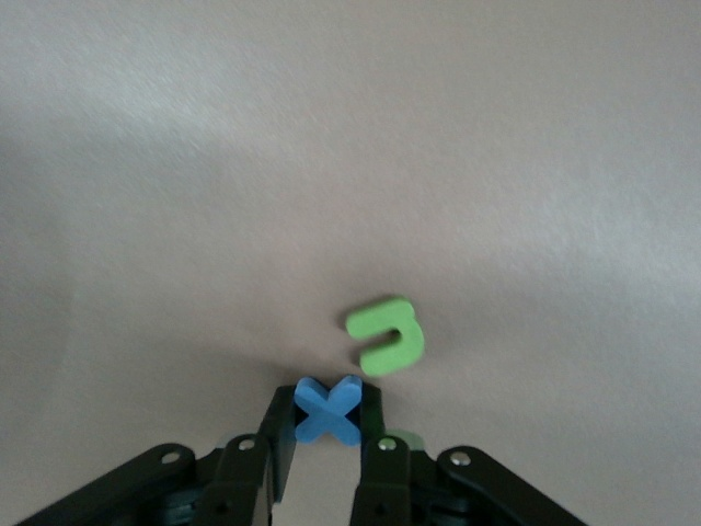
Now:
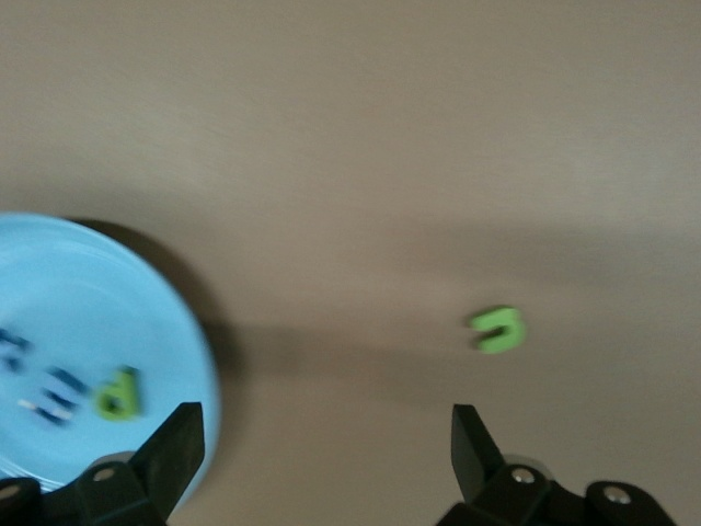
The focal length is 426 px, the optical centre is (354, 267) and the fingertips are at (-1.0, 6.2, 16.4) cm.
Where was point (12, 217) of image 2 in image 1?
out of view
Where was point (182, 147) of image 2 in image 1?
out of view
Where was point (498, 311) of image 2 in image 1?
[391, 303]
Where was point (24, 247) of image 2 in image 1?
out of view
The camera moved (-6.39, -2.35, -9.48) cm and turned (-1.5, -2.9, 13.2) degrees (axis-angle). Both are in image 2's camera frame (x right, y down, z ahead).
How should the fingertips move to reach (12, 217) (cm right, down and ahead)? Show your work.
In image 1: out of view, so can't triangulate
Estimated depth ≈ 22.0 cm
Right of the camera ≈ -17.9 cm
Down from the camera ≈ -2.6 cm
Offset = (right, down, depth) - fingertips = (-17.9, -2.6, 22.0) - (-1.0, 6.2, 16.4) = (-16.9, -8.8, 5.6) cm
Is that point where the fingertips would close? no
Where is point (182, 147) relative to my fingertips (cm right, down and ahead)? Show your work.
In image 1: out of view, so can't triangulate
Estimated depth ≈ 23.8 cm
Right of the camera = (x - centre x) × depth / focal length = (182 - 354) × 23.8 / 426 = -9.6 cm
Down from the camera = (y - centre y) × depth / focal length = (147 - 267) × 23.8 / 426 = -6.7 cm
Offset = (right, down, depth) - fingertips = (-9.6, -6.7, 23.8) - (-1.0, 6.2, 16.4) = (-8.6, -12.9, 7.4) cm
Is that point where the fingertips would close? no
